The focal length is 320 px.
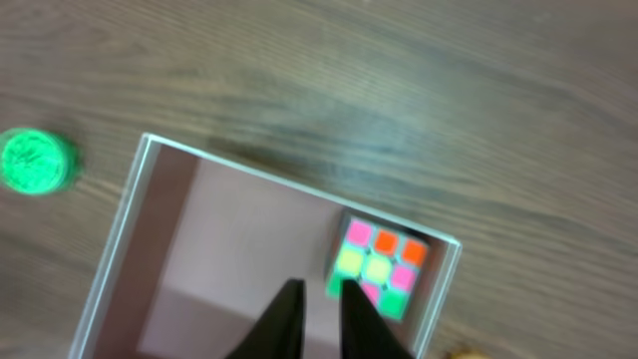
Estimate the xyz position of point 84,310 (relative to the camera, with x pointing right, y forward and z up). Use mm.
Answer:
(-203, 280, -116)

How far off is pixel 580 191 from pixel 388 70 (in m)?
0.20

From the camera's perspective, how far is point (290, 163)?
0.902ft

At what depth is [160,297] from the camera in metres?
0.28

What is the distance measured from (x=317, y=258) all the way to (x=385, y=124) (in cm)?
12.8

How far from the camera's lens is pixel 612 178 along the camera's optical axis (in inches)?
10.77

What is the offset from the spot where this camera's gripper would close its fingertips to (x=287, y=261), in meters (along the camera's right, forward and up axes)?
(-0.024, 0.182, -0.037)

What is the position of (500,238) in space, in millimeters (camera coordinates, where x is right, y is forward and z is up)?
(159, 276, -52)

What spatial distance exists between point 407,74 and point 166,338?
0.31 metres

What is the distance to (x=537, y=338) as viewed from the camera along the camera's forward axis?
27.8cm

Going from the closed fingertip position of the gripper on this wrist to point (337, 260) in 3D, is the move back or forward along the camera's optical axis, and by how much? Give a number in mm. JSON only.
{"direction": "forward", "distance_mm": 126}

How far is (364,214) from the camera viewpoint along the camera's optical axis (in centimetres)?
26.0

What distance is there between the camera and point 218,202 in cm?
27.6

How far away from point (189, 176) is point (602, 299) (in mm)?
370

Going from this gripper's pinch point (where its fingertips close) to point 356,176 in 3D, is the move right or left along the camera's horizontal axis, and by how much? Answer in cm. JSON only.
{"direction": "right", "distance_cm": 3.4}

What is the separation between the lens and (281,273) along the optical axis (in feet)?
0.91

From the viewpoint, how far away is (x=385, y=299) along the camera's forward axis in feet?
0.73

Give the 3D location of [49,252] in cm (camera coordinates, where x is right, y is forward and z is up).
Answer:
(-23.2, 27.8, -6.5)

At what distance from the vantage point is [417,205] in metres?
0.28

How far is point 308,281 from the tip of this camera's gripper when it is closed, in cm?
19.1

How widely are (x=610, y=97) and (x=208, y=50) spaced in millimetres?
344

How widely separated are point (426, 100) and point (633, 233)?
212 millimetres
